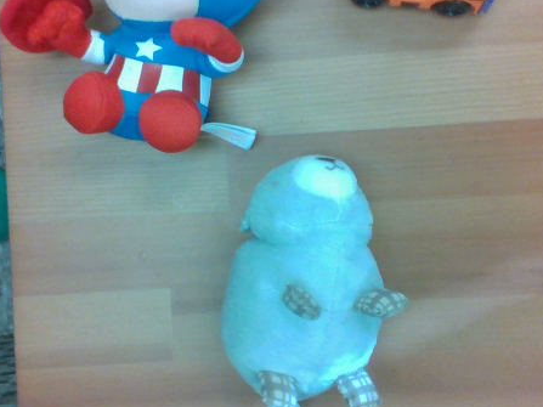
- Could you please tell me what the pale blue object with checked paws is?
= It is a plush animal toy lying on its back.
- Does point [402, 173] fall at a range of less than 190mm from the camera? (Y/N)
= N
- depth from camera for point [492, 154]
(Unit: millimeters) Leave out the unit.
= 439
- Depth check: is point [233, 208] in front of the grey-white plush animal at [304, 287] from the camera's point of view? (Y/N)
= N
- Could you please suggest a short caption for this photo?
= Toys on a wooden surface
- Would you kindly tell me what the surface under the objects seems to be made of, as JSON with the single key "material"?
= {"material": "wood"}
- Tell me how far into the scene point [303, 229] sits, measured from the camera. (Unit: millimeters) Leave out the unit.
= 384
